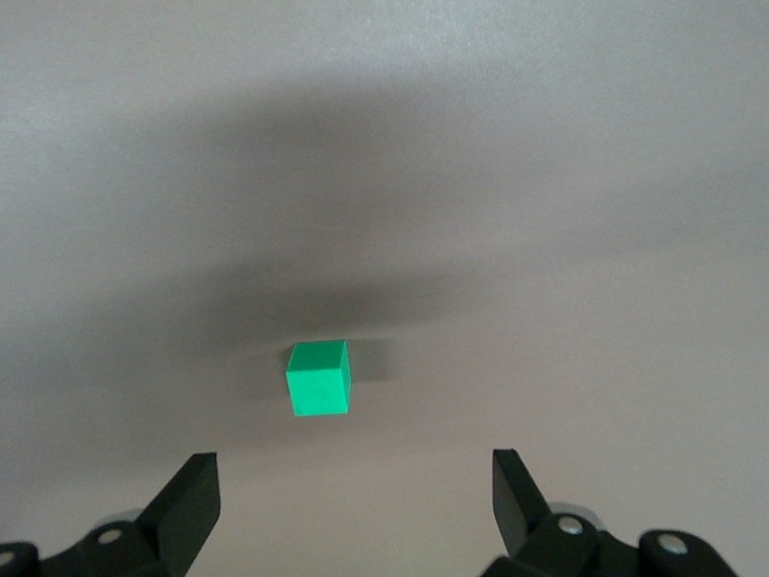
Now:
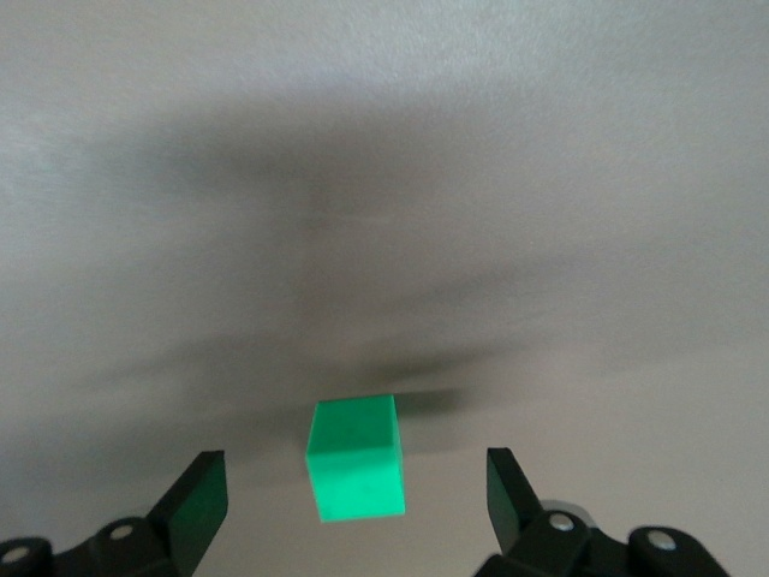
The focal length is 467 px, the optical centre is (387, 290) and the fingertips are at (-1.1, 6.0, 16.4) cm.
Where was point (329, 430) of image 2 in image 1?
[301, 359]
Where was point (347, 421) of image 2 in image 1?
[314, 354]
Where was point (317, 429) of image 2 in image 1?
[294, 358]
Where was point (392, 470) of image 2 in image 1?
[339, 383]
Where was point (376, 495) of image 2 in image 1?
[329, 400]
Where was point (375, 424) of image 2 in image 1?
[330, 355]
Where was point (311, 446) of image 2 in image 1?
[290, 367]
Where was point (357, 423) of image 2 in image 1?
[319, 355]
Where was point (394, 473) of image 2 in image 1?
[341, 384]
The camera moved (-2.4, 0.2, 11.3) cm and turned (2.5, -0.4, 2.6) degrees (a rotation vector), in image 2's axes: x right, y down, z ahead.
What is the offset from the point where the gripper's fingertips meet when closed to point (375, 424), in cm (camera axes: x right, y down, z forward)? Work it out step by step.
In image 1: (330, 355)
Lens distortion: small
Corrected for the turn = (330, 355) rotated by (-2.5, 0.4, -2.6) degrees = (336, 378)
Parallax in y = 378 - 424 = -46 px
Pixels from centre = 378 - 290 = 88 px
Depth = (focal length * move down - pixels from centre * move ahead) / parallax = (467 * 0.2 - 88 * 11.3) / (-46) = (93.4 - 994.4) / (-46) = -901 / (-46) = 19.6 cm
Right of the camera = (x - centre x) * depth / focal length = (375 - 387) * 19.6 / 467 = -0.5 cm
Down from the camera = (y - centre y) * depth / focal length = (424 - 290) * 19.6 / 467 = 5.6 cm
From the fingertips = (right, down, depth) - fingertips = (-0.5, 5.6, 19.6) - (-1.1, 6.0, 16.4) = (0.6, -0.4, 3.2) cm
Would the fingertips close on that exact spot? no
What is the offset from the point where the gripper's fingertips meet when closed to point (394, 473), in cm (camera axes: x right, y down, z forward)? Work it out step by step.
In image 1: (341, 384)
Lens distortion: small
Corrected for the turn = (341, 384) rotated by (-2.5, 0.4, -2.6) degrees = (349, 407)
Parallax in y = 407 - 473 = -66 px
Pixels from centre = 407 - 290 = 117 px
Depth = (focal length * move down - pixels from centre * move ahead) / parallax = (467 * 0.2 - 117 * 11.3) / (-66) = (93.4 - 1322.1) / (-66) = -1228.7 / (-66) = 18.6 cm
Right of the camera = (x - centre x) * depth / focal length = (394 - 387) * 18.6 / 467 = 0.3 cm
Down from the camera = (y - centre y) * depth / focal length = (473 - 290) * 18.6 / 467 = 7.3 cm
From the fingertips = (right, down, depth) - fingertips = (0.3, 7.3, 18.6) - (-1.1, 6.0, 16.4) = (1.4, 1.3, 2.2) cm
Would the fingertips close on that exact spot? no
